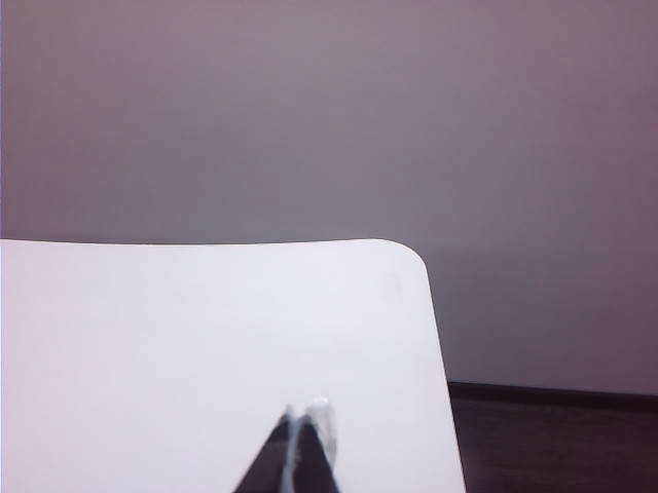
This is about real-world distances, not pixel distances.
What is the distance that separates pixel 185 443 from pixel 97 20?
0.639 metres

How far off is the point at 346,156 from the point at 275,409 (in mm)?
524

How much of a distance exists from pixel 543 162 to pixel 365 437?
60.4 cm

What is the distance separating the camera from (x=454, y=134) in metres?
0.741

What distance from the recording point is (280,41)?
68.1cm

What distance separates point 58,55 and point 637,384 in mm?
1298

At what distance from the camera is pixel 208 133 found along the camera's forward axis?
0.775 metres

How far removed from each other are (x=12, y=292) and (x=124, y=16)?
448mm

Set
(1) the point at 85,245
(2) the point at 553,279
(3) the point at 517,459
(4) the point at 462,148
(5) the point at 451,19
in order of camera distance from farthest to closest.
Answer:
1. (3) the point at 517,459
2. (2) the point at 553,279
3. (4) the point at 462,148
4. (5) the point at 451,19
5. (1) the point at 85,245

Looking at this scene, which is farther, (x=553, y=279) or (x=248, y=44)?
(x=553, y=279)

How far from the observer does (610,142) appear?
73.0cm

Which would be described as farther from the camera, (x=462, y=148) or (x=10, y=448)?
(x=462, y=148)

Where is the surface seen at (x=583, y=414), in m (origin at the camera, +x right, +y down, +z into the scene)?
(0.578, 0.395, 1.093)

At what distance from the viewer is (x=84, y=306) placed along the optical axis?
41.2 centimetres

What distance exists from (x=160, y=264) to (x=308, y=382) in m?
0.206

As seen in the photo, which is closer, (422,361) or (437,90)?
(422,361)

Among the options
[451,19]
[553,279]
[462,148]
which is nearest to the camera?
[451,19]

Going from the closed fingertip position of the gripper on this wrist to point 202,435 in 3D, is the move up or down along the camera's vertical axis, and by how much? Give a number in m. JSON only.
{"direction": "down", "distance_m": 0.090}

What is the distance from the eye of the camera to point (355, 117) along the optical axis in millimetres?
739

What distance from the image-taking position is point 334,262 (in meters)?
0.469

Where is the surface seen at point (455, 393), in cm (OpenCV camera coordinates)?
(28.8, 35.4, 111.5)

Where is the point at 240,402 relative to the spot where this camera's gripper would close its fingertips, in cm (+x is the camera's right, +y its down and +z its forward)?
(-5.9, 7.5, 23.9)

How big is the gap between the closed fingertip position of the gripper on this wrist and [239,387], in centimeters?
26.6

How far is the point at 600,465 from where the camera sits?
0.994 meters

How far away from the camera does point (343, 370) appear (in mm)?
360

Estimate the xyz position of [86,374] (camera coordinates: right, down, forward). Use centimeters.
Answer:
(-18.6, 9.7, 35.2)

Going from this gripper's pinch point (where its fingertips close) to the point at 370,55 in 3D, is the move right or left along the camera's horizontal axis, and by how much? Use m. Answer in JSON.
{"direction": "right", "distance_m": 0.061}
